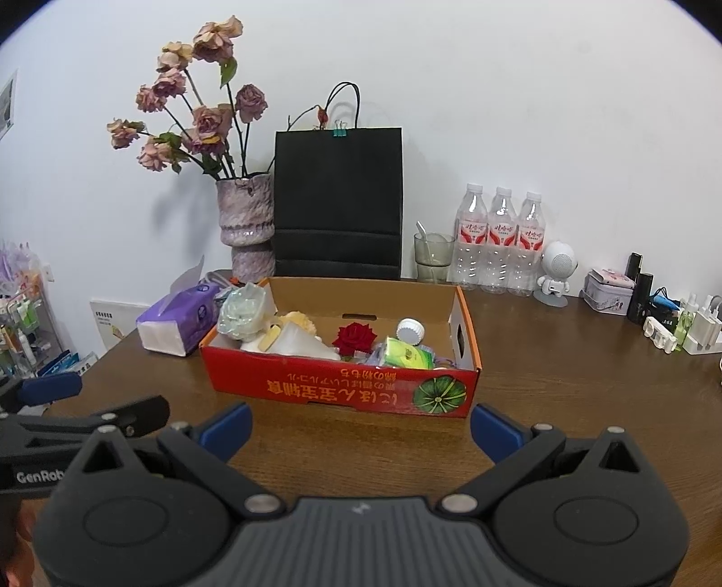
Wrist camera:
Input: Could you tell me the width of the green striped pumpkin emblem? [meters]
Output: In reality, the green striped pumpkin emblem is 0.060 m wide.
